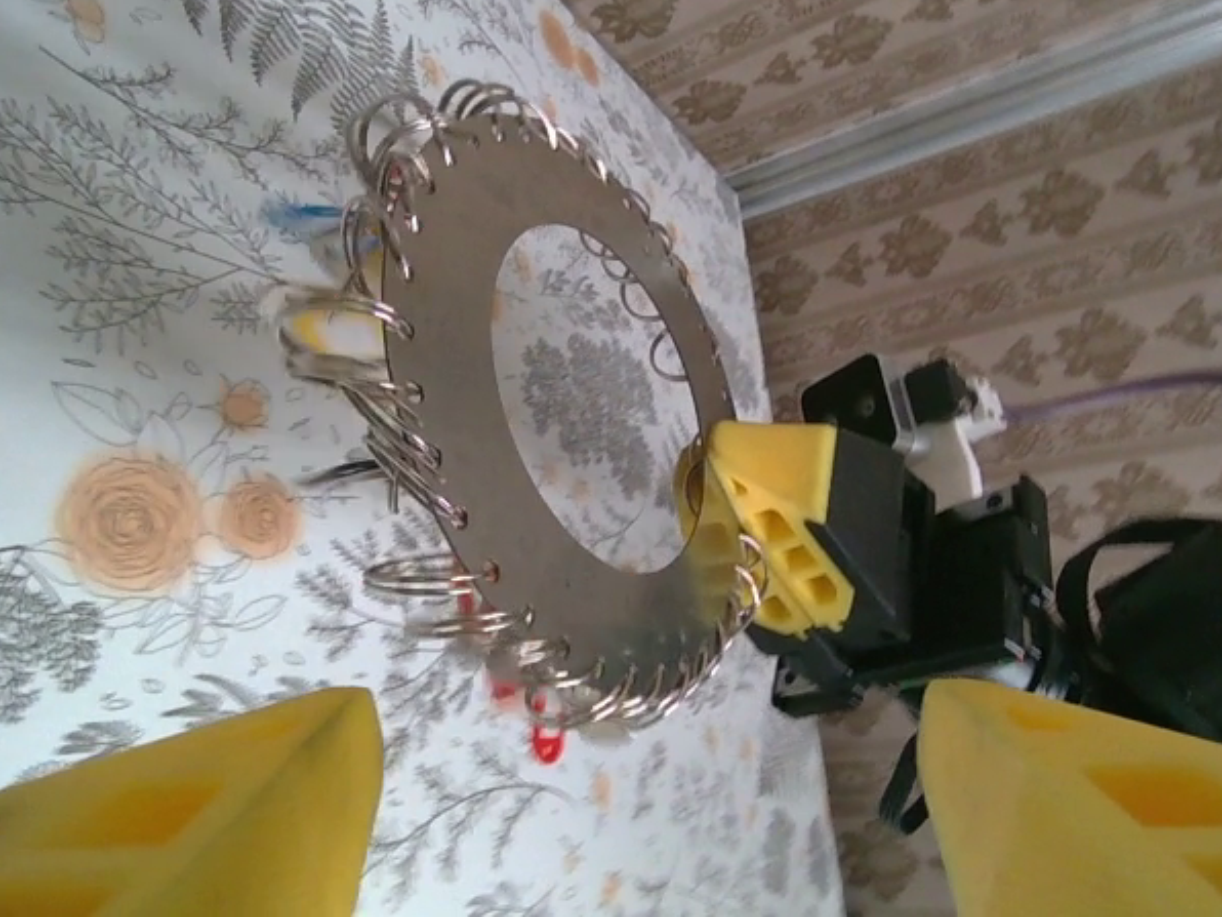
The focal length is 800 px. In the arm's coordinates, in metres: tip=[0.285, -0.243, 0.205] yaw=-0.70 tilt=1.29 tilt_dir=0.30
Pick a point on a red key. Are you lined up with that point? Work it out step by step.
Red key: at (550, 743)
Going straight down, the gripper lands: left of the picture
Gap right in the picture ≈ 0.243 m
Gap up in the picture ≈ 0.032 m
Picture right, in the arm's axes = (cos(yaw), sin(yaw)) = (cos(-0.70), sin(-0.70)) = (0.765, -0.644)
Picture up, in the arm's axes = (-sin(yaw), cos(yaw)) = (0.644, 0.765)
Move = gap right × picture right + gap up × picture up = 0.243 × (0.765, -0.644) + 0.032 × (0.644, 0.765) = (0.207, -0.132) m
Goal = tip + move = (0.285, -0.243) + (0.207, -0.132) = (0.492, -0.375) m
Length of the move = √(0.207² + (-0.132)²) = 0.246 m
Lined up (within 0.02 m)? 0.246 ≥ 0.02, so no
